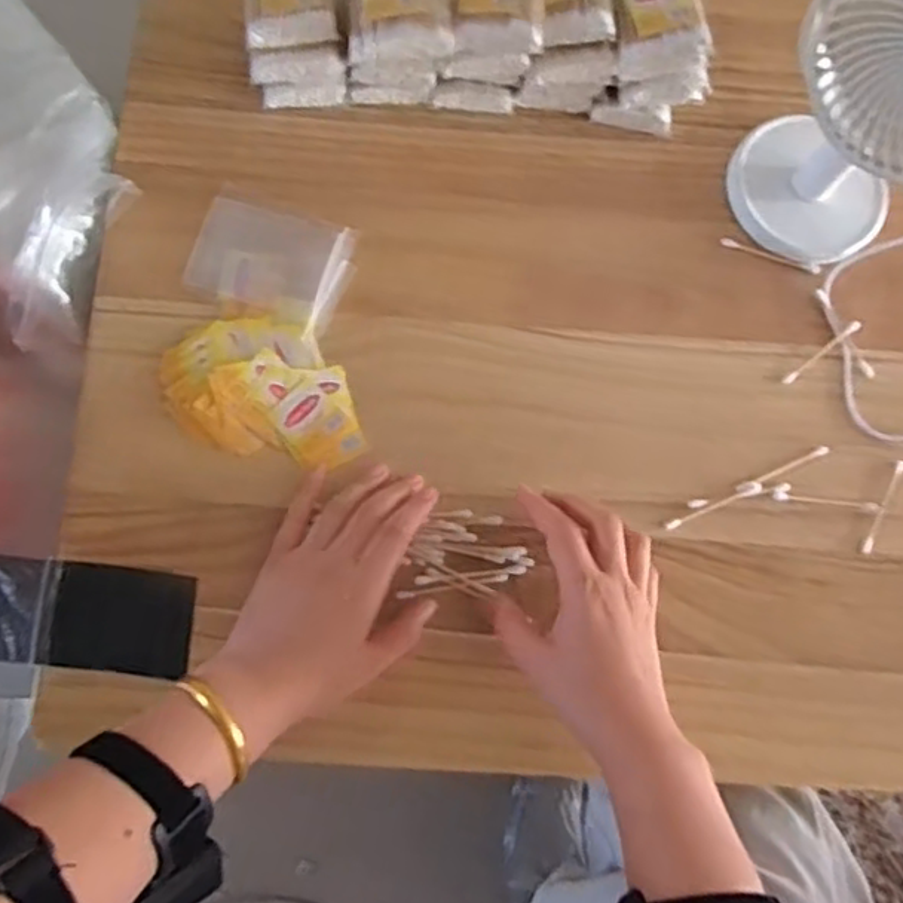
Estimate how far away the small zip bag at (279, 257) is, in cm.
60.3
